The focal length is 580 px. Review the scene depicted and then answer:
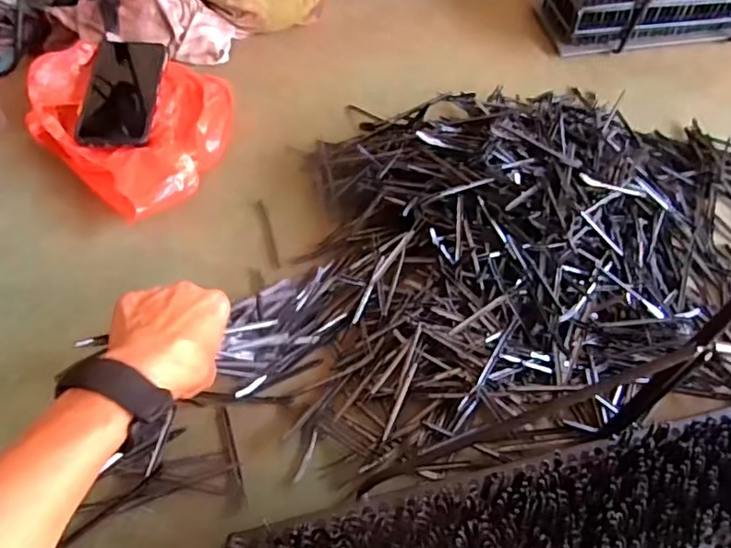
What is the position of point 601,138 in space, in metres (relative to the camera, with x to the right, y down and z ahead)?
(0.266, -0.153, 0.632)

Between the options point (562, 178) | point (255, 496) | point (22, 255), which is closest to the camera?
point (255, 496)

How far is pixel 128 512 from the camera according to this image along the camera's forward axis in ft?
1.630

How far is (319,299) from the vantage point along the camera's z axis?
606 millimetres

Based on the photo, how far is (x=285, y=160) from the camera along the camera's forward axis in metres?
0.718

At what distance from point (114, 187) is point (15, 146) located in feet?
0.574

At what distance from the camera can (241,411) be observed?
54.8cm

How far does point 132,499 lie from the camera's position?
49.9cm

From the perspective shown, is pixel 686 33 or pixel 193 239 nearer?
pixel 193 239

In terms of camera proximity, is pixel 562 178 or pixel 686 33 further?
pixel 686 33

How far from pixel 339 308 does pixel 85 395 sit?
0.931ft

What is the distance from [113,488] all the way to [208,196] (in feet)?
1.074

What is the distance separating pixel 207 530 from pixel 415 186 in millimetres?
366

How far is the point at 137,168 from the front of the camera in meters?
0.652

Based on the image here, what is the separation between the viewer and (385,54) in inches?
32.99

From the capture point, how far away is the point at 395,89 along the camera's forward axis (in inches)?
31.58

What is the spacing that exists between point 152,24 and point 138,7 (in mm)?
30

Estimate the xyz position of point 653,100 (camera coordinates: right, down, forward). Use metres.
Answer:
(0.410, -0.248, 0.790)

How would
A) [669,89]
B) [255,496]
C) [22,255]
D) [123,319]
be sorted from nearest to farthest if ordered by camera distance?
[123,319], [255,496], [22,255], [669,89]

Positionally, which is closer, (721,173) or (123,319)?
(123,319)

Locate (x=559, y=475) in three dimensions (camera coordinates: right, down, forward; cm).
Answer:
(13.8, 14.2, 40.0)

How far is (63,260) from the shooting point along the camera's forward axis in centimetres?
64.9

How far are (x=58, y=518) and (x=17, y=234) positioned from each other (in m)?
0.444
